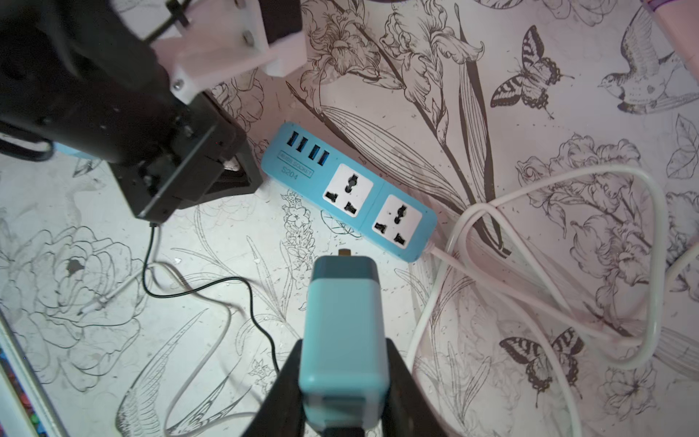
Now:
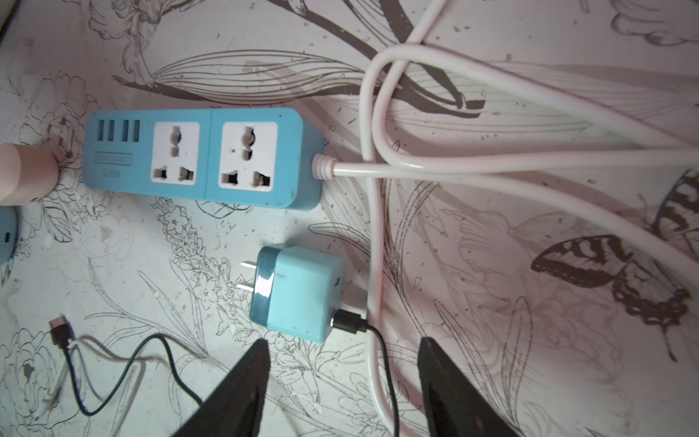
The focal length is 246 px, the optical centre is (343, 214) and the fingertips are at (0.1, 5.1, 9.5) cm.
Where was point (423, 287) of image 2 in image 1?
[446, 332]
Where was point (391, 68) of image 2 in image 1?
[479, 212]
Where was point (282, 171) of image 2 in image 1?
[414, 242]
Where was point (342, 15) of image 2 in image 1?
[462, 161]
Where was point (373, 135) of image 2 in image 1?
[458, 242]
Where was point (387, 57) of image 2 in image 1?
[481, 207]
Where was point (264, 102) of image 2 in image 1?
[397, 179]
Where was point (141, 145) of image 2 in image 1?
[323, 169]
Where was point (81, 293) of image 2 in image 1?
[178, 227]
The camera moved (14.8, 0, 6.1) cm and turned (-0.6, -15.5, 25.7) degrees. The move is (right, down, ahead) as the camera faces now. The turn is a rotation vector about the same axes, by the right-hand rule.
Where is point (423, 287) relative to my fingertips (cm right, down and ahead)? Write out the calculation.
Same point in image 1: (446, 332)
Lens distortion: small
Corrected for the turn = (446, 332) rotated by (0.6, 15.5, -25.7) degrees = (587, 269)
Disparity in x = 587 - 423 = 164 px
Pixels from centre = 587 - 343 = 244 px
Depth = (focal length × move right - pixels from centre × move ahead) / disparity = (246 × 14.8 - 244 × 6.1) / 164 = (3640.8 - 1488.4) / 164 = 2152.4 / 164 = 13.1 cm
Right of the camera ≈ 4.3 cm
Down from the camera ≈ 3.6 cm
Offset = (right, down, depth) - fingertips = (4.3, 3.6, 13.1) - (0.1, 5.1, 9.5) = (4.2, -1.5, 3.6) cm
Is that point where the fingertips would close? no
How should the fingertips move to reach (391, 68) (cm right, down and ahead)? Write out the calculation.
Same point in image 1: (479, 212)
Lens distortion: small
Corrected for the turn = (479, 212) rotated by (0.6, 15.5, -25.7) degrees = (562, 120)
Disparity in x = 562 - 391 = 171 px
Pixels from centre = 562 - 343 = 219 px
Depth = (focal length × move right - pixels from centre × move ahead) / disparity = (246 × 14.8 - 219 × 6.1) / 171 = (3640.8 - 1335.9) / 171 = 2304.9 / 171 = 13.5 cm
Right of the camera ≈ 2.7 cm
Down from the camera ≈ -7.5 cm
Offset = (right, down, depth) - fingertips = (2.7, -7.5, 13.5) - (0.1, 5.1, 9.5) = (2.6, -12.6, 4.0) cm
Is that point where the fingertips would close? no
